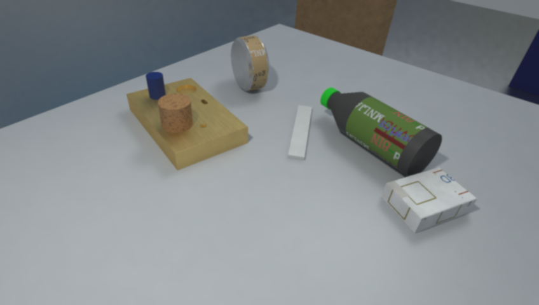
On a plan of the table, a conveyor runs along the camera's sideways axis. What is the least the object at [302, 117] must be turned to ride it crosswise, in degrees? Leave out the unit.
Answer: 7
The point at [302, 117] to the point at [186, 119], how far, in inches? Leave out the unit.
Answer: 6.9
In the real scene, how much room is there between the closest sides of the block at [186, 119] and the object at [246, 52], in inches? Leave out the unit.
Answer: 2.6
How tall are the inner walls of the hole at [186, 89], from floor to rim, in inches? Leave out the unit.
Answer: 0.2
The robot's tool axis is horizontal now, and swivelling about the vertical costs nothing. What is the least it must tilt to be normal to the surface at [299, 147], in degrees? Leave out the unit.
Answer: 90
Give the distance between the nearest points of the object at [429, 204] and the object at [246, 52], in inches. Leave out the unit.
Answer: 10.2
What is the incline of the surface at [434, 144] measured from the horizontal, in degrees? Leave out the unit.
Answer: 90
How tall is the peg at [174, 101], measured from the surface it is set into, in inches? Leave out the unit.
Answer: 1.3
